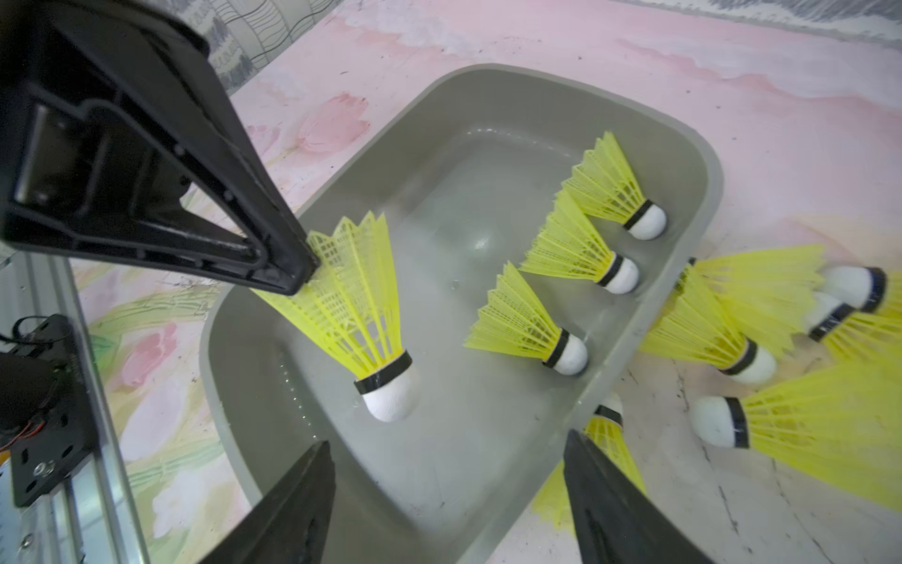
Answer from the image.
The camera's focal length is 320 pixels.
**Question:** Side of the yellow-green shuttlecock near (602, 184) with respect to the end effector: left or right?
**Answer:** right

**Question:** up or down, tool frame, gripper line to the yellow-green shuttlecock near (602, 184), how far
Report lengths in centimetres. No need to be exact.
**Answer:** up: 4 centimetres

**Question:** How far away does the yellow-green shuttlecock near (602, 184) sit from the point where this was shot? Report lengths in centimetres. No need to be exact.
**Answer:** 23 centimetres

